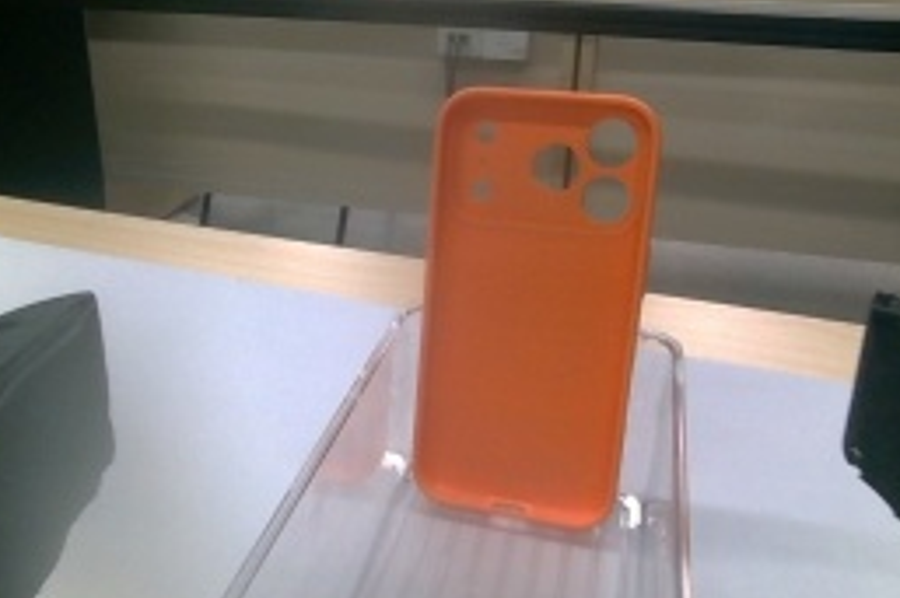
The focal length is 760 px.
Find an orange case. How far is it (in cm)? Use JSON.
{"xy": [537, 267], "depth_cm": 26.8}
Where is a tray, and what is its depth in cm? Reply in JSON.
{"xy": [390, 589], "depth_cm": 25.3}
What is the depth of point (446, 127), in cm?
26.5
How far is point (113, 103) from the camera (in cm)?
172.6
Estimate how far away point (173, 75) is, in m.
1.650
